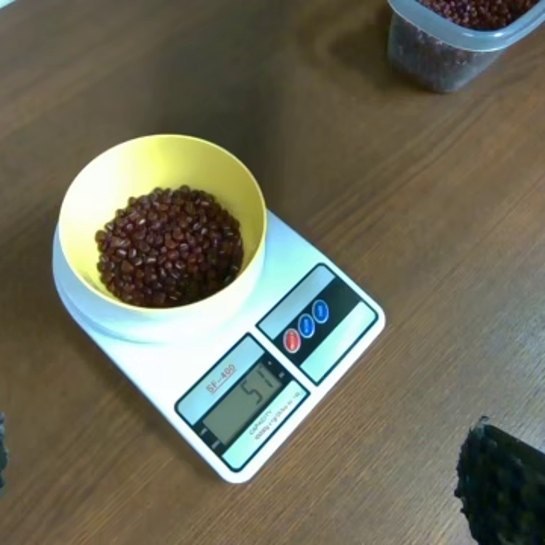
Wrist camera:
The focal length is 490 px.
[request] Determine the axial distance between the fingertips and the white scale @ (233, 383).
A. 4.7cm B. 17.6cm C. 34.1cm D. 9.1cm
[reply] B. 17.6cm
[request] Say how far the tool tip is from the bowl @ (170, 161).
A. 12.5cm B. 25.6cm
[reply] B. 25.6cm
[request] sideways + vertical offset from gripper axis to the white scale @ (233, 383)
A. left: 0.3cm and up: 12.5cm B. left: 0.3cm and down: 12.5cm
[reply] B. left: 0.3cm and down: 12.5cm
